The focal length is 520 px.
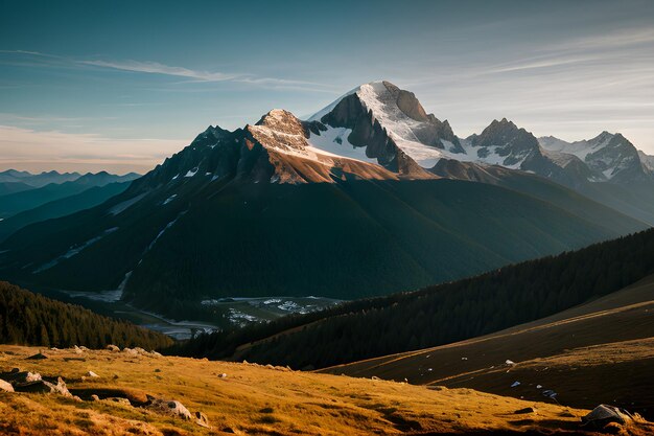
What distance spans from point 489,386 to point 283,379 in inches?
1160

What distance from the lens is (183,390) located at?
47281 millimetres

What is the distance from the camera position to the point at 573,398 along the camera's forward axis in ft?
198

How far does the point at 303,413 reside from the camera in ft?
151

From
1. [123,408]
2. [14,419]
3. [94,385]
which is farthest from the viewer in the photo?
[94,385]

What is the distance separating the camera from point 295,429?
137 ft

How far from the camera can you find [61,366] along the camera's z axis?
171ft

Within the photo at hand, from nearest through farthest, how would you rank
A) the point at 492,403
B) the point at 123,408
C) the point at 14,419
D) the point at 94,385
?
1. the point at 14,419
2. the point at 123,408
3. the point at 94,385
4. the point at 492,403

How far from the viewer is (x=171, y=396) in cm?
4506

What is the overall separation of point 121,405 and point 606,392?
51.0m

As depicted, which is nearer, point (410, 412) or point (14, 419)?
point (14, 419)

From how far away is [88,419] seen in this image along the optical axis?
31719 millimetres

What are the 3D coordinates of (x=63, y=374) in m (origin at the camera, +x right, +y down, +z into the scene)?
(-23.61, 14.03, 46.75)

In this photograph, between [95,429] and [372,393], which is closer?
[95,429]

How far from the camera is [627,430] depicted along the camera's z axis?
1752 inches

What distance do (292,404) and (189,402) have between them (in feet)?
30.8

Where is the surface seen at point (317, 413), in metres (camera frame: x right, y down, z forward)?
(-0.88, 17.40, 46.53)

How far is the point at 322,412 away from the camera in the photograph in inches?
1847

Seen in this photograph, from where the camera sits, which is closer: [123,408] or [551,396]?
[123,408]

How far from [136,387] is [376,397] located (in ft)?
81.0

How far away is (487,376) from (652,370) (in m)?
23.9

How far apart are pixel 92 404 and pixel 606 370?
187ft

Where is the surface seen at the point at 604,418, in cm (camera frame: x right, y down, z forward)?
(2400, 1735, 4519)
